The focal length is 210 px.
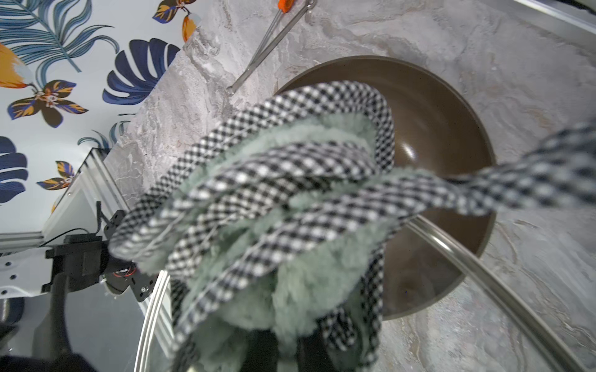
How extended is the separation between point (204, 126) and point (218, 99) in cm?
6.2

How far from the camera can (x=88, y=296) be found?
0.494m

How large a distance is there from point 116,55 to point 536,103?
80.8cm

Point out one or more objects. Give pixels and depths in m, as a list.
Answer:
- mint-green cloth (300, 279): 0.067 m

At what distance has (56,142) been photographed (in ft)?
1.819

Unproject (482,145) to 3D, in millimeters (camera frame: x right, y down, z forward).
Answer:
(210, -37, 226)

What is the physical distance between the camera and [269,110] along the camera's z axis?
0.075m

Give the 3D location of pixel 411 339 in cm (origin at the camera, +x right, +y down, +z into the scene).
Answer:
(17.0, 20.4, 28.9)

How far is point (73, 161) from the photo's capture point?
0.609 meters

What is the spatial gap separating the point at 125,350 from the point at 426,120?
688 millimetres

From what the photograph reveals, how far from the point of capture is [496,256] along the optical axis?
274 millimetres

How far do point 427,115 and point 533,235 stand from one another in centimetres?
19.5

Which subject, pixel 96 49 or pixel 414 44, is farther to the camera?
pixel 96 49

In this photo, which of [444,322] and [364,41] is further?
[364,41]

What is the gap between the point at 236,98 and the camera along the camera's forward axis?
0.426 metres

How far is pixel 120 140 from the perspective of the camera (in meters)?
0.546

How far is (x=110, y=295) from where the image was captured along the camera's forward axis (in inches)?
18.60

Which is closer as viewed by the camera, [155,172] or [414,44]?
[414,44]
